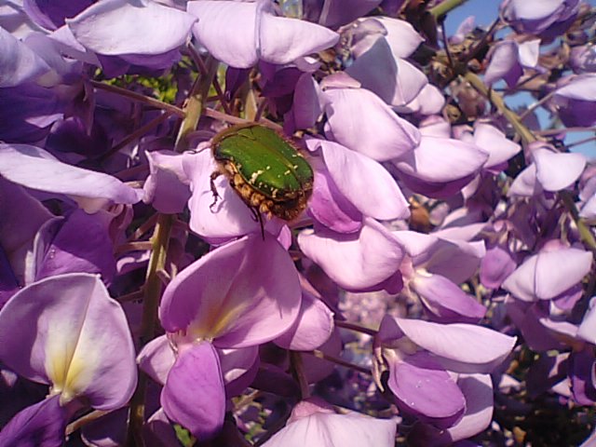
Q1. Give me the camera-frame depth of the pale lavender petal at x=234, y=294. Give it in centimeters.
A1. 13.8 centimeters

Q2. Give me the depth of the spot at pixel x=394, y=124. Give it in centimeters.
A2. 15.0 centimeters

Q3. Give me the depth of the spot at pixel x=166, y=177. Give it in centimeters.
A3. 14.0 centimeters

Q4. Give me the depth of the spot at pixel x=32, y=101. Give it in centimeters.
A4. 14.3 centimeters

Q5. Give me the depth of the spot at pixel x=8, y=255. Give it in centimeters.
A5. 14.1 centimeters

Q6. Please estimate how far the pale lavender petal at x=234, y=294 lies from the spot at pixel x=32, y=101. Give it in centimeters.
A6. 3.7 centimeters

